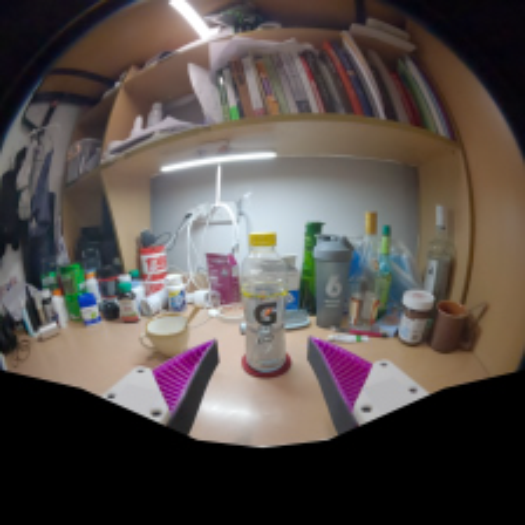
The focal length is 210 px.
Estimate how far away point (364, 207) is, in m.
0.63
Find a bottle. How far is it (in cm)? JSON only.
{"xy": [263, 275], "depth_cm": 26.3}
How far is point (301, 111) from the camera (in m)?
0.35
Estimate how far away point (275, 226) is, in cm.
69.8
